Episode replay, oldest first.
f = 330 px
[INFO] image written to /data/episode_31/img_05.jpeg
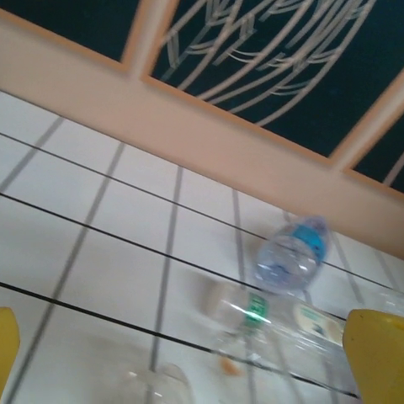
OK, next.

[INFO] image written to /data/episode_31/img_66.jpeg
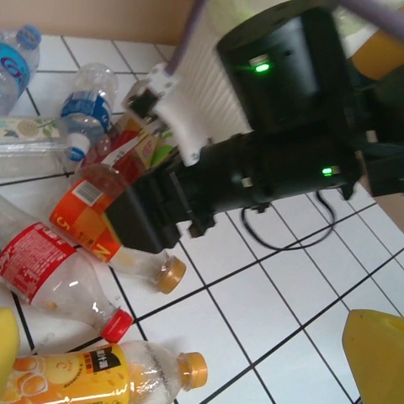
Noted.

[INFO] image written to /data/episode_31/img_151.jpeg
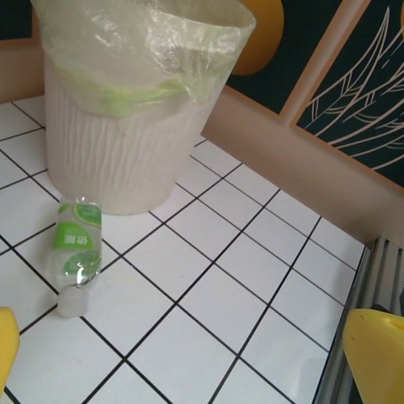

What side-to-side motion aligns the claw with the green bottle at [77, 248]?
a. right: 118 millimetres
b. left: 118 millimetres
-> b. left: 118 millimetres
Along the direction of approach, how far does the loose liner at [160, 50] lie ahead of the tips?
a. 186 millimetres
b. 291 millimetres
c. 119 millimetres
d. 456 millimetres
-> b. 291 millimetres
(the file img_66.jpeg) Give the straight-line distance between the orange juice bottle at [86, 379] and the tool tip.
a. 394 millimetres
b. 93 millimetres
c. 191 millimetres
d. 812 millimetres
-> c. 191 millimetres
